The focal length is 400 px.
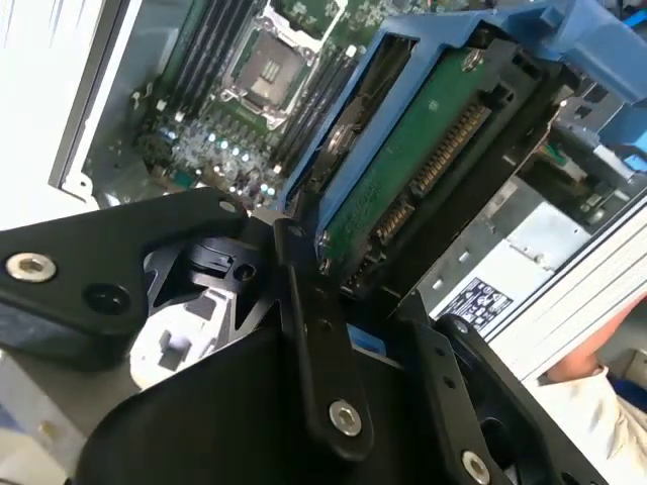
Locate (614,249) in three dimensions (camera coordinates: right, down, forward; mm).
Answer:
(258, 8, 349)

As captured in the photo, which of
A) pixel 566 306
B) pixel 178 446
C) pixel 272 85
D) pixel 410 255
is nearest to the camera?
pixel 178 446

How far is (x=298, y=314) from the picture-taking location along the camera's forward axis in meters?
0.083

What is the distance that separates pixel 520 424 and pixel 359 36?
1.322 ft

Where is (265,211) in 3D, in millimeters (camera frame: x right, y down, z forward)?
(-18, -9, 130)

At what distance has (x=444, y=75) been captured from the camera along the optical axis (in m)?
0.106

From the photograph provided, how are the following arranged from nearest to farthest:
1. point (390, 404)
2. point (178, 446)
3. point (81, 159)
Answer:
point (178, 446) < point (390, 404) < point (81, 159)

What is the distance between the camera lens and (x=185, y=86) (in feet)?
1.403

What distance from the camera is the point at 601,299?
377 millimetres

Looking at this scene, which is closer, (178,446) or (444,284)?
(178,446)

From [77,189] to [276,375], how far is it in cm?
34.2

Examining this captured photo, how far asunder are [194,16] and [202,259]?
1.250 ft

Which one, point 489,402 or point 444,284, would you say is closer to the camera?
point 489,402

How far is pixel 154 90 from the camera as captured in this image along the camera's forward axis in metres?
0.428

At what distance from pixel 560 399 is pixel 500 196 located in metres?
0.556

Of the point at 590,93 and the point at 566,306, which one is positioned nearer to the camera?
the point at 590,93

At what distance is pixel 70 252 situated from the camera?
0.072 meters

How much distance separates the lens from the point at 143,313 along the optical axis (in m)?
0.069

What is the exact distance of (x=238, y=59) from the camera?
41.5 cm

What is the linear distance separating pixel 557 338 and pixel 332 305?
39.8 cm

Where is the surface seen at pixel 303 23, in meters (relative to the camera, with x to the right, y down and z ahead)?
(-0.018, -0.218, 0.400)

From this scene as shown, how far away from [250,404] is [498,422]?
0.063 metres

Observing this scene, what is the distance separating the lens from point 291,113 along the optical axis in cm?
44.2
